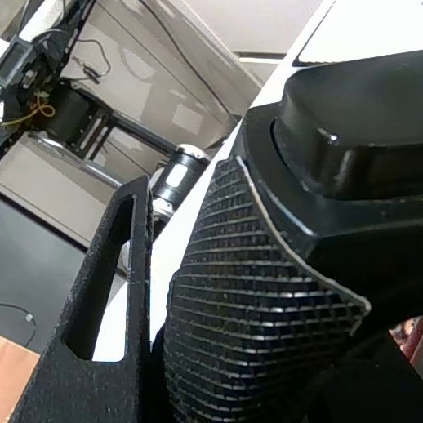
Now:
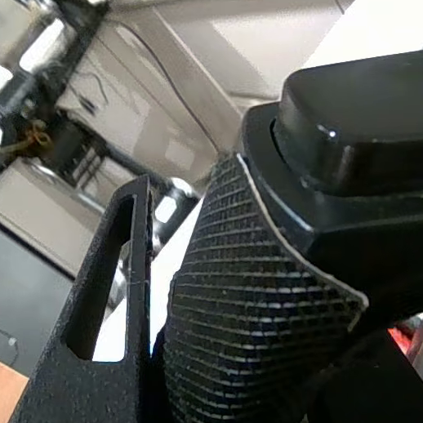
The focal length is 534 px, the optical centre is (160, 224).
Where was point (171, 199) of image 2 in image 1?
[181, 165]
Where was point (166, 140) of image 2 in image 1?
[173, 104]
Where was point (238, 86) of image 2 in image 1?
[246, 45]
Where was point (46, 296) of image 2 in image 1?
[62, 271]
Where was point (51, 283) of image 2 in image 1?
[67, 257]
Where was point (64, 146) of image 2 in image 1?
[70, 117]
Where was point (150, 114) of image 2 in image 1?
[156, 79]
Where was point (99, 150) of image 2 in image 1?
[106, 119]
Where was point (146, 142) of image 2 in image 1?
[153, 108]
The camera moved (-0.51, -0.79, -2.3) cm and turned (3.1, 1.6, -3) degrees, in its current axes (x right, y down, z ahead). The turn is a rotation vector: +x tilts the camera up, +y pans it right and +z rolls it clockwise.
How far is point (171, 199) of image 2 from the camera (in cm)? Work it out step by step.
Match in image 1: (181, 165)
Lens distortion: small
Without the rotation = (181, 165) rotated by (-3.1, -1.6, 3) degrees = (168, 195)
Disparity in y = 195 - 199 = -4 px, too small to triangulate
Depth by eye: about 125.1 cm
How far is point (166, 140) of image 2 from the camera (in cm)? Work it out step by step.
Match in image 1: (173, 104)
Lens distortion: small
Without the rotation = (173, 104) rotated by (-3.1, -1.6, 3) degrees = (163, 134)
Disparity in y = 134 - 140 = -6 px, too small to triangulate
Depth by eye: about 174.9 cm
